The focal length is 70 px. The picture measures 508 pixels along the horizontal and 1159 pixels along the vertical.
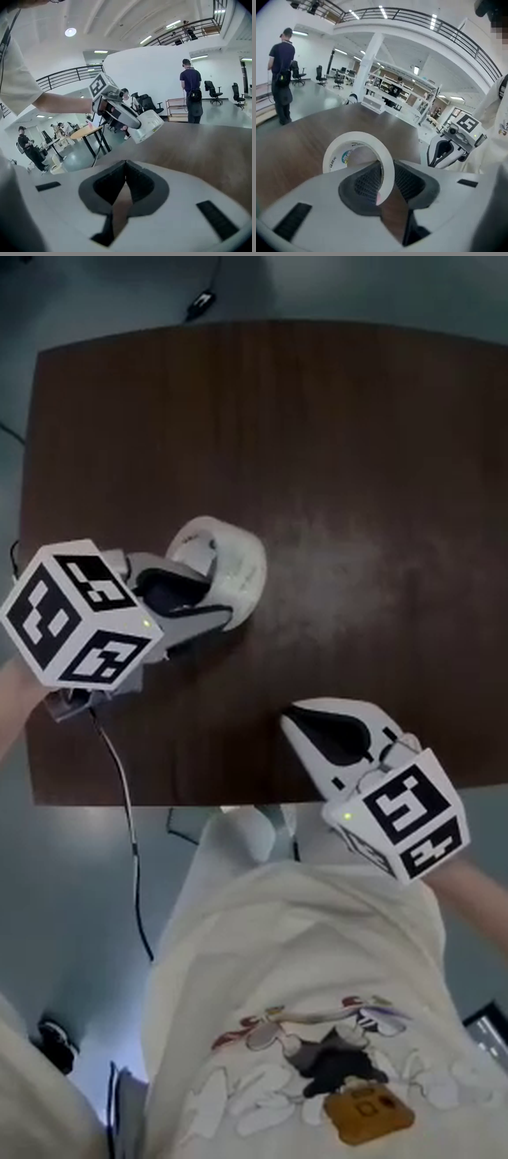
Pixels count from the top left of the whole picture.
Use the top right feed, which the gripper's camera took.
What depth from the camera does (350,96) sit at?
216.0 cm

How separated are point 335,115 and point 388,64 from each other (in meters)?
2.317

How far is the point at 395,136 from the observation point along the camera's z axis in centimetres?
61.9

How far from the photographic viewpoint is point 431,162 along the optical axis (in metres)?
0.139

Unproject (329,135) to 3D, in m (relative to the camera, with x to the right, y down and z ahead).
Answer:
(-0.295, 0.054, 0.373)

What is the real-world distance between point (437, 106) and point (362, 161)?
22.155 ft

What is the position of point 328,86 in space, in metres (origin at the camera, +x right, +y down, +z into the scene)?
(-3.573, -2.630, 4.090)

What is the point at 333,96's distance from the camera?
325.5 centimetres

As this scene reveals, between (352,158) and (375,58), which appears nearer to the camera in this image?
(352,158)

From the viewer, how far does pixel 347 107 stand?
2.246 ft

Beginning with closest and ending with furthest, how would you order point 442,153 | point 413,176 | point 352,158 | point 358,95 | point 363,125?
point 413,176 → point 442,153 → point 352,158 → point 363,125 → point 358,95

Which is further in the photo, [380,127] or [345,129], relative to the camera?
[380,127]

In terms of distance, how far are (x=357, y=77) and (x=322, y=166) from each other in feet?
8.649

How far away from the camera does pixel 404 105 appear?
2.269m

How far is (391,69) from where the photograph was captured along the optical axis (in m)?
2.320

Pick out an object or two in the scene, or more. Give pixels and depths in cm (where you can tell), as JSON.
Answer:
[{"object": "person", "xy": [281, 74]}, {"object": "tape", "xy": [356, 138], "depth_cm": 11.0}]

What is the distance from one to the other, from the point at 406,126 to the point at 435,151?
0.737 m

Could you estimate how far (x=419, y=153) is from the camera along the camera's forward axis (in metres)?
0.543
